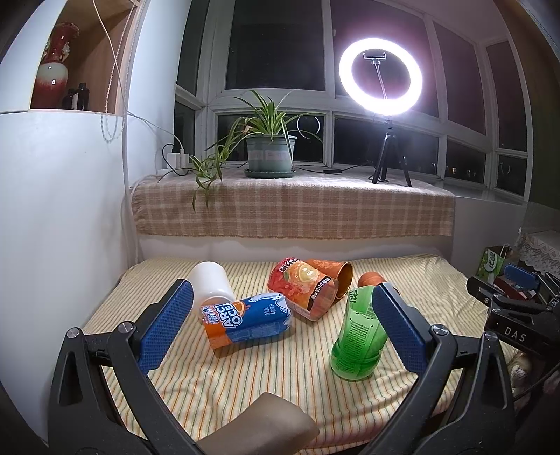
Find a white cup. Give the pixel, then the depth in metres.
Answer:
[211,285], 0.318 metres

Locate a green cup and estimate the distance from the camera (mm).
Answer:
[356, 336], 196 mm

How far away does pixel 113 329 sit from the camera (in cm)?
25.4

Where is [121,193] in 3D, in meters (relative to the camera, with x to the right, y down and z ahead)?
(-0.420, -0.074, 0.451)

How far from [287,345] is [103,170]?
53.1 cm

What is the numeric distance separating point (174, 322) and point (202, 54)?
1389mm

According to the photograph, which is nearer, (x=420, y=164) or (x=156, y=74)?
(x=156, y=74)

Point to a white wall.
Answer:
(60, 195)

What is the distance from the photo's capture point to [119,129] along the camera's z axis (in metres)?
0.401

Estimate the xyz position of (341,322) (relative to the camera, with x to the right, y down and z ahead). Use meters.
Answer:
(0.101, 0.169, 0.322)

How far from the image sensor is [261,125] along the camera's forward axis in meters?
0.537

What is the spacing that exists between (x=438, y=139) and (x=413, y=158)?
0.958 feet

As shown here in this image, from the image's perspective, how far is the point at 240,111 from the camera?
1.097 m

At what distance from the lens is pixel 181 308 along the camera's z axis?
84mm

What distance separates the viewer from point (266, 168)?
56.6 cm

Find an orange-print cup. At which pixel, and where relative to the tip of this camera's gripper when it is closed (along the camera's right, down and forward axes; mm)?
(304, 288), offset (36, 66, 184)

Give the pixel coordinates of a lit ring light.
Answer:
[382,76]

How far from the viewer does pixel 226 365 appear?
0.239 metres

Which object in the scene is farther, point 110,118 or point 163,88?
point 163,88

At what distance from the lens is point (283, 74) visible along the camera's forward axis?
1.046m

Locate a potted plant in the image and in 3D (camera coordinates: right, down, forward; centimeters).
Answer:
(268, 151), at (-3.1, -18.7, 55.0)

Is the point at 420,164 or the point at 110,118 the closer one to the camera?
the point at 110,118

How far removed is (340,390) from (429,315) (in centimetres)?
23.5
